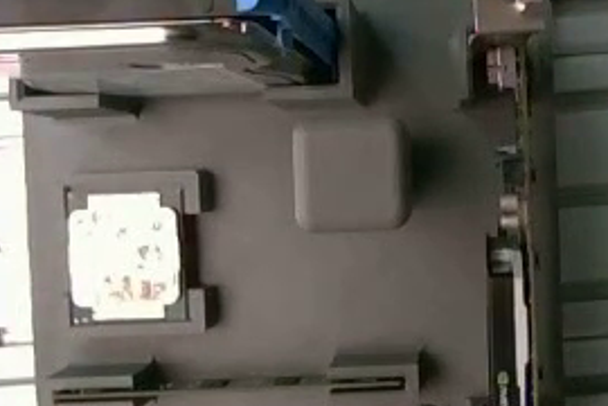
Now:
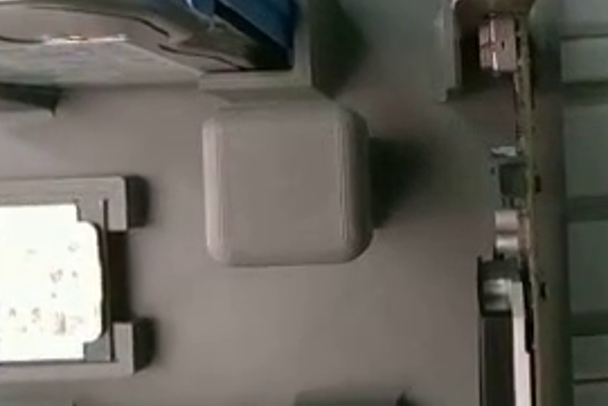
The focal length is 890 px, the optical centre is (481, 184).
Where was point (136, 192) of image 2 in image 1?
[206, 183]
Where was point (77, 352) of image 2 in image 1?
[159, 313]
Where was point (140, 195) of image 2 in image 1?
[209, 185]
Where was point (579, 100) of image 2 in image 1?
[568, 107]
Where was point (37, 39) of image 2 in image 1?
[159, 66]
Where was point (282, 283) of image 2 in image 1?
[324, 257]
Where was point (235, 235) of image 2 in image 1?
[317, 210]
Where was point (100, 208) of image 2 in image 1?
[178, 195]
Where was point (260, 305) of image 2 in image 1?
[306, 275]
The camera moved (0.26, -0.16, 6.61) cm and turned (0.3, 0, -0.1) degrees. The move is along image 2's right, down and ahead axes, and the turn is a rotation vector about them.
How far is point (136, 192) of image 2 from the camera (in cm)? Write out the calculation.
Same point in image 1: (206, 183)
Lens distortion: small
Without the rotation = (206, 183) rotated by (-0.3, 0, 0.1) degrees = (206, 187)
Shift in x = 206 - 136 = 70 px
Pixels from centre = 206 - 481 = -275 px
Depth = (focal length * move right - pixels from centre * move ahead) / shift = (890 * 0.26 - (-275) * 6.61) / 70 = (231.4 - (-1817.75)) / 70 = 2049.15 / 70 = 29.3 cm
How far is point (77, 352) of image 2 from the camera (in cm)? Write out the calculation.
Same point in image 1: (159, 313)
Lens distortion: small
Without the rotation = (159, 313) rotated by (-0.3, 0, 0.1) degrees = (159, 317)
Shift in x = 159 - 77 = 82 px
Pixels from centre = 159 - 481 = -322 px
Depth = (focal length * move right - pixels from centre * move ahead) / shift = (890 * 0.26 - (-322) * 6.61) / 82 = (231.4 - (-2128.42)) / 82 = 2359.82 / 82 = 28.8 cm
